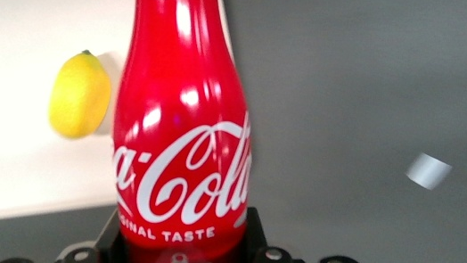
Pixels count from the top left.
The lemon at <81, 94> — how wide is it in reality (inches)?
2.0in.
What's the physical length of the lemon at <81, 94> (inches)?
3.1in.
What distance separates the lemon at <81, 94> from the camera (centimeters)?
29.7cm.
